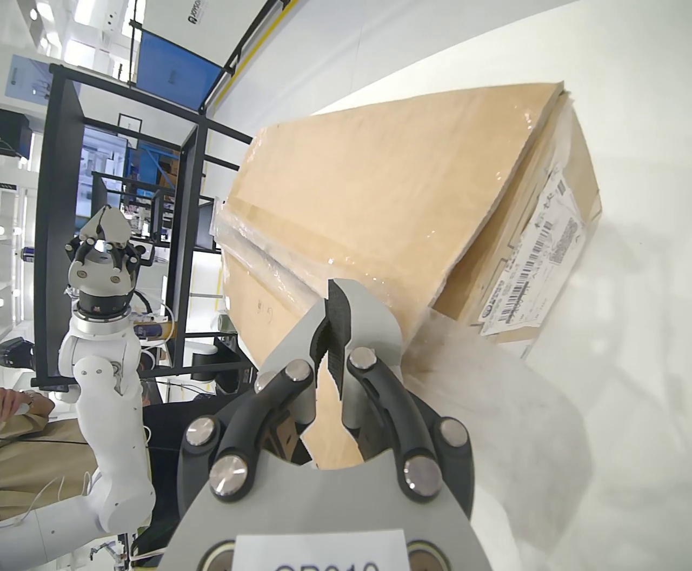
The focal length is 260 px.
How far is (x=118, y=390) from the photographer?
42.9cm

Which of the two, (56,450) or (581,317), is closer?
(581,317)

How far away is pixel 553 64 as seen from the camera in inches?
8.54

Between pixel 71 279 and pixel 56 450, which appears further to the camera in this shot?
pixel 56 450

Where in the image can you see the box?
[378,206]

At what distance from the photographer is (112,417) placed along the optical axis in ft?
1.365

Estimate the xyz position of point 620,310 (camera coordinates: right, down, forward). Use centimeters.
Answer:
(21.5, 1.6, 18.2)

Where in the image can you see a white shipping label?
(536,269)

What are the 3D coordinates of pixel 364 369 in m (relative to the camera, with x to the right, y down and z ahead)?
(0.008, 0.023, 0.072)

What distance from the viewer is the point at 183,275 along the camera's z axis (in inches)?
32.10

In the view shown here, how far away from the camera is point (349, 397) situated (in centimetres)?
7.9

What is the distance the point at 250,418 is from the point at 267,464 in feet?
0.037

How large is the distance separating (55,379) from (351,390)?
0.957 meters

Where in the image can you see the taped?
(258, 255)

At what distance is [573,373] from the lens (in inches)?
7.95

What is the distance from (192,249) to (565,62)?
90.7cm

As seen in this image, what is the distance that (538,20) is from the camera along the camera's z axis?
0.225m

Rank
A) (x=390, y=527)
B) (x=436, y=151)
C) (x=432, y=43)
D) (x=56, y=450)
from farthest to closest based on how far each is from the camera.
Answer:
(x=432, y=43)
(x=56, y=450)
(x=436, y=151)
(x=390, y=527)

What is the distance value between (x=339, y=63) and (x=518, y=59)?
1655 mm

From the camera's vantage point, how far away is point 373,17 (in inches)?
50.38
